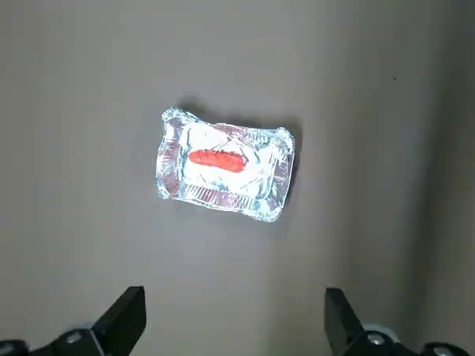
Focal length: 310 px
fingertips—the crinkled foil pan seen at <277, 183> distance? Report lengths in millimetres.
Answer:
Roughly 379 millimetres.
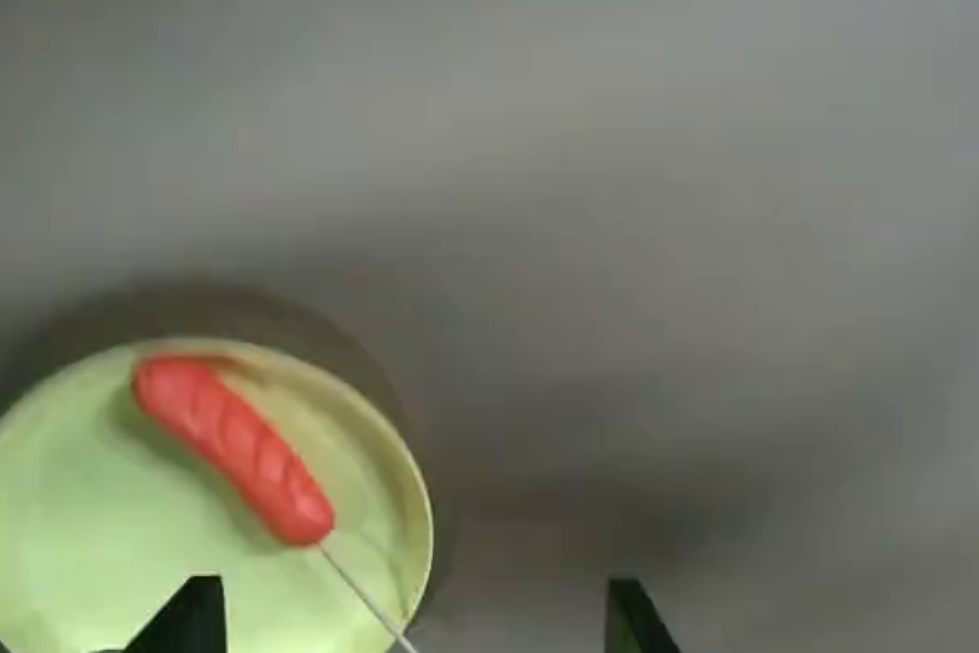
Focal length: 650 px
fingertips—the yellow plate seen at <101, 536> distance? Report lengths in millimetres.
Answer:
Roughly 185 millimetres.
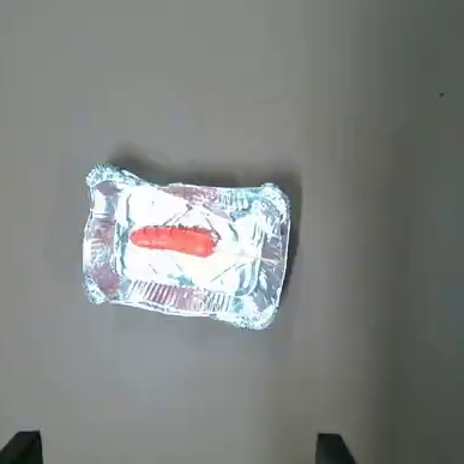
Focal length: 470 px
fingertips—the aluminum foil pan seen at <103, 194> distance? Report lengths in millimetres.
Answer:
Roughly 412 millimetres.
